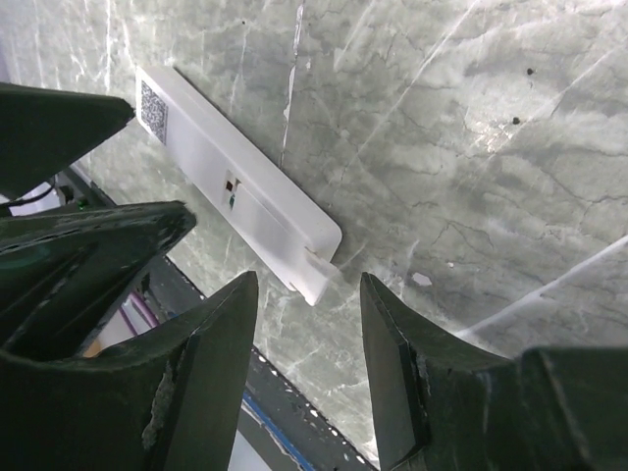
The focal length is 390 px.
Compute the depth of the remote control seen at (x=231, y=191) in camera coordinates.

Roughly 19 centimetres from the viewpoint.

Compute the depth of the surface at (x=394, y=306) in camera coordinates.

Roughly 10 centimetres from the viewpoint.

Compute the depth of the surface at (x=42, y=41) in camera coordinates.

Roughly 36 centimetres from the viewpoint.

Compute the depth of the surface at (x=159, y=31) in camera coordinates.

Roughly 22 centimetres from the viewpoint.

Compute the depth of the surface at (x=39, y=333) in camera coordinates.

Roughly 13 centimetres from the viewpoint.

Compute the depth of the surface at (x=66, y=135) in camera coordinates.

Roughly 19 centimetres from the viewpoint.

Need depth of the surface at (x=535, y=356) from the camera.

Depth: 3 centimetres.

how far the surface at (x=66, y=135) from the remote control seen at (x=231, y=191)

Estimated: 9 centimetres.

